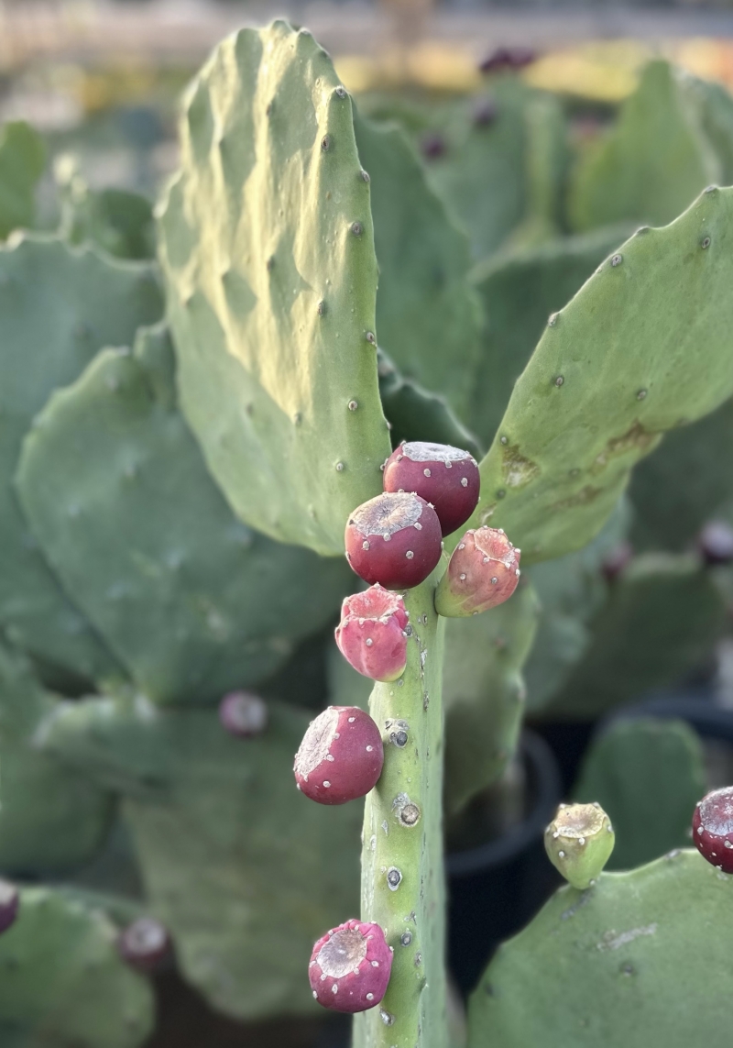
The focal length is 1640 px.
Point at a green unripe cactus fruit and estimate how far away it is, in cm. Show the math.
Position in the image: (579, 843)
Opposite edges: (578, 887), (580, 804)
Apparent size = sqrt((580 - 578)**2 + (887 - 804)**2) = 83 px
True size ~ 4.3 cm
Depth = focal length * true size / apparent size = 1640 * 4.3 / 83 = 85.0 cm
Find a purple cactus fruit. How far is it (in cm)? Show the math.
Position in the image: (394, 540)
Opposite edges: (357, 574), (430, 504)
Apparent size = sqrt((430 - 357)**2 + (574 - 504)**2) = 101 px
True size ~ 4.7 cm
Depth = focal length * true size / apparent size = 1640 * 4.7 / 101 = 76.3 cm
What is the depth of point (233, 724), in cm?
117.2
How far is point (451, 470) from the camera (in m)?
0.798
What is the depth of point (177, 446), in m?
1.144
